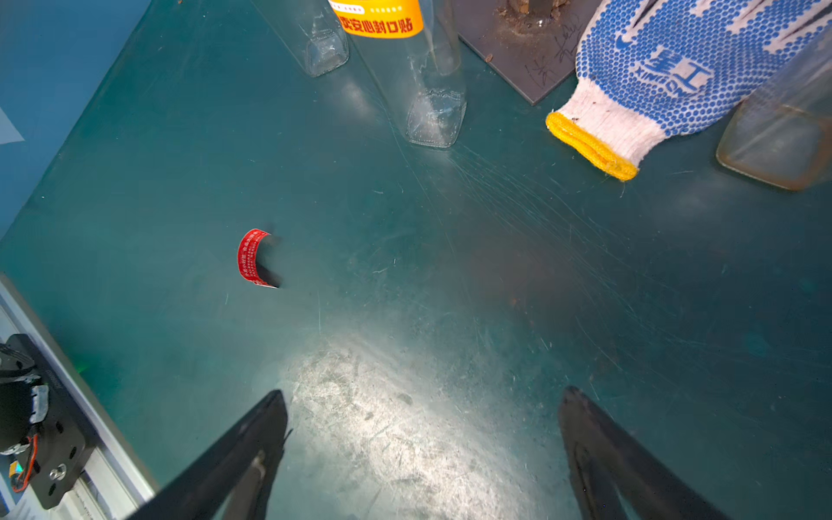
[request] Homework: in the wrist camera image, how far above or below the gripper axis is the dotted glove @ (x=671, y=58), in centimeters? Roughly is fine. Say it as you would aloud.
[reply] Eleven centimetres up
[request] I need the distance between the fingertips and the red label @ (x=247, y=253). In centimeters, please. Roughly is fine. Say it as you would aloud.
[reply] Twenty-six centimetres
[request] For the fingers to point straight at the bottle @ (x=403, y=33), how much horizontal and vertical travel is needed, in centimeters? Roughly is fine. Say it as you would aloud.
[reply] One centimetre left, eleven centimetres up
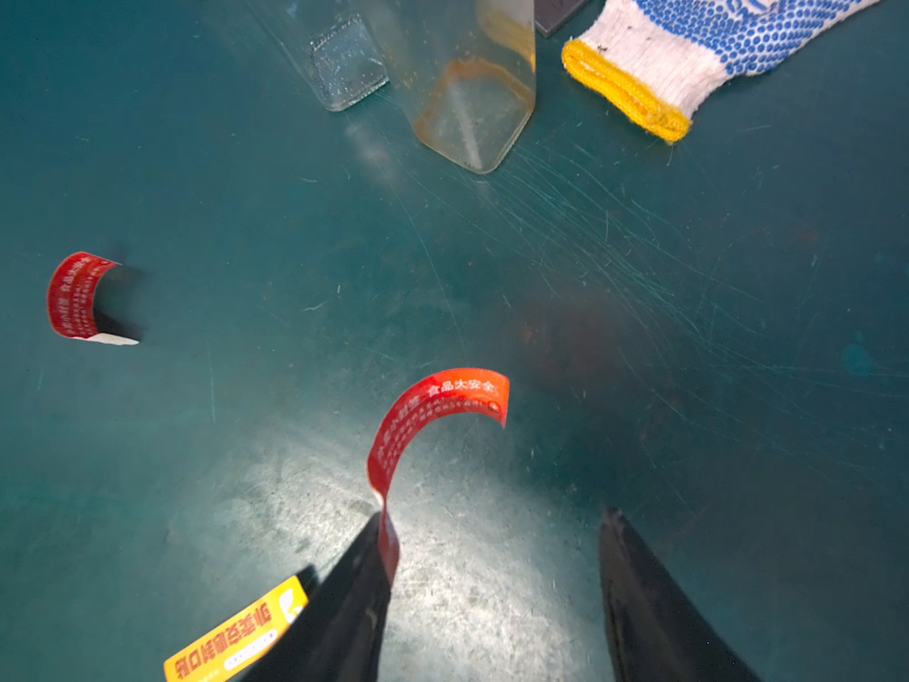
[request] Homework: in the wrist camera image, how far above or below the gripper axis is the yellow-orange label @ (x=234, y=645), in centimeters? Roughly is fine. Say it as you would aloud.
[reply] Eleven centimetres down
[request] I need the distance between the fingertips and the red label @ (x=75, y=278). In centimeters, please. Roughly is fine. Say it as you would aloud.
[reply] Twenty-seven centimetres
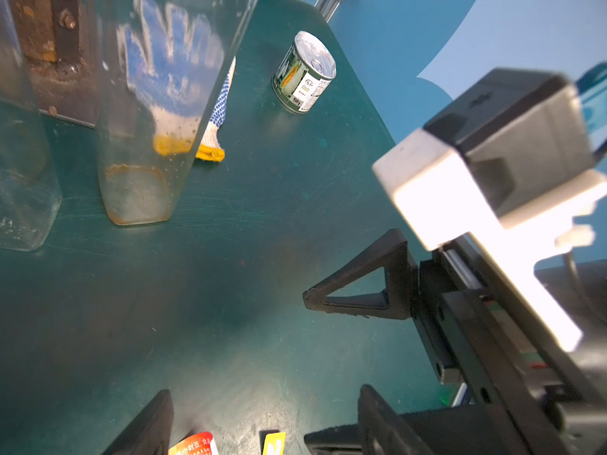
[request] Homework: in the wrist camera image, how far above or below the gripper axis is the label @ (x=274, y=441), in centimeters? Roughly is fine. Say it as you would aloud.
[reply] Fifteen centimetres down
